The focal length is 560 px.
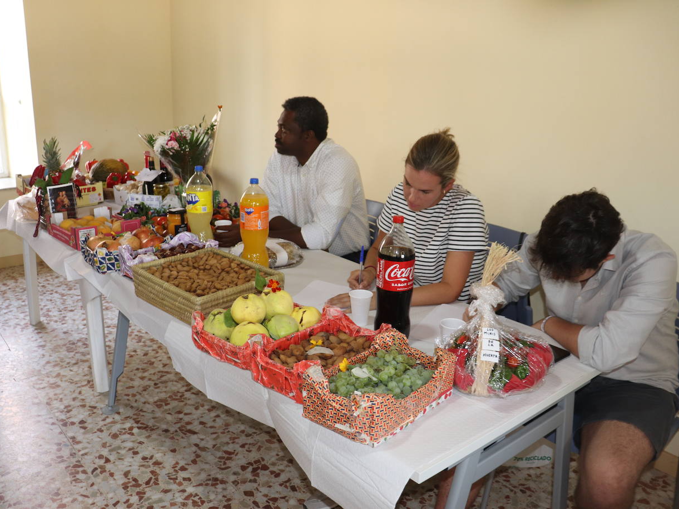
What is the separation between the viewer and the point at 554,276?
1632mm

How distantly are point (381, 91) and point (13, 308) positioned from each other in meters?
2.62

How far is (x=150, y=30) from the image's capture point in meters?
4.39

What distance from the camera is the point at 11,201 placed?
273 centimetres

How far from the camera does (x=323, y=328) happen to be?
1443 mm

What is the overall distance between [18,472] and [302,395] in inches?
59.2

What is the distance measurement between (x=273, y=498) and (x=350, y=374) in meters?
1.06

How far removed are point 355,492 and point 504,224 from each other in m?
1.84

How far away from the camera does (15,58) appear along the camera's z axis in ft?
13.2

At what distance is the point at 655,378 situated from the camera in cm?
172

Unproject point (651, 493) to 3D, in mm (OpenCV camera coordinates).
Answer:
(1188, 913, 2161)

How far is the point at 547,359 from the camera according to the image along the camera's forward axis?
4.55 ft

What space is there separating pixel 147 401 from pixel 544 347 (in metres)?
1.85

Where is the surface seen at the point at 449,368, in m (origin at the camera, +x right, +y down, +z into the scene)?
(0.24, 0.25, 1.25)

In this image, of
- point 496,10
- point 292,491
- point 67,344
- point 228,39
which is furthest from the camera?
point 228,39

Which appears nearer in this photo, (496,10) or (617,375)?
(617,375)

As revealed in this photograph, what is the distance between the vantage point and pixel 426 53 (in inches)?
113

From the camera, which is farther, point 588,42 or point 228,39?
point 228,39

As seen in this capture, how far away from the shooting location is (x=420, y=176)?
188cm

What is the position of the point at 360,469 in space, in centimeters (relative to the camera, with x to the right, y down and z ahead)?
(4, 42, 110)

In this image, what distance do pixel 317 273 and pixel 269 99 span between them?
2.10 meters

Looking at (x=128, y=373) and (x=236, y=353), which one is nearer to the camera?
(x=236, y=353)

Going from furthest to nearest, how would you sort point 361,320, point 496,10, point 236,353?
point 496,10, point 361,320, point 236,353
